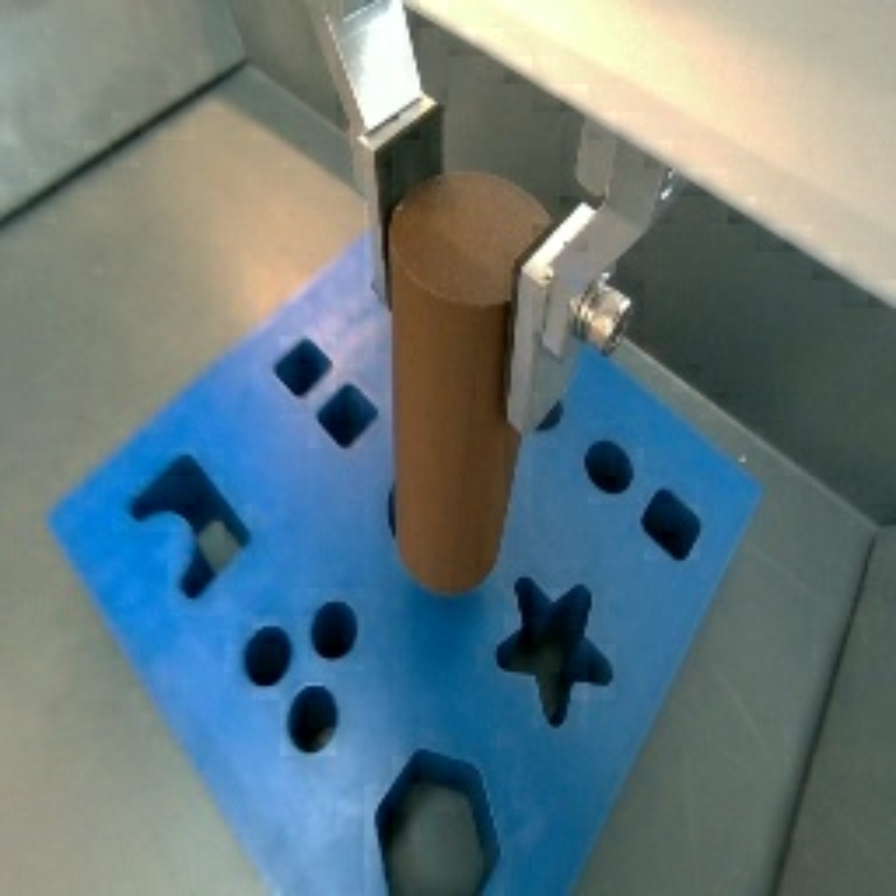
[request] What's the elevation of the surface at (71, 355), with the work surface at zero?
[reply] 0.0 cm
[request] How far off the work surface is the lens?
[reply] 26.6 cm
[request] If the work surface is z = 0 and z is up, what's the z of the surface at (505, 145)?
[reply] 4.5 cm
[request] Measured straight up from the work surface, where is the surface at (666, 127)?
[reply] 22.4 cm
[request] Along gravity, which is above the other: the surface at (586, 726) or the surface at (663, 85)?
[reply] the surface at (663, 85)
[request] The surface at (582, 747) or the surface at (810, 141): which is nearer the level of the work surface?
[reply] the surface at (582, 747)
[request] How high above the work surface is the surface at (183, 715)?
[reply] 5.1 cm
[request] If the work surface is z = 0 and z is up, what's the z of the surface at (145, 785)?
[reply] 0.0 cm
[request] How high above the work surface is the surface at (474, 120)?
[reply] 4.8 cm
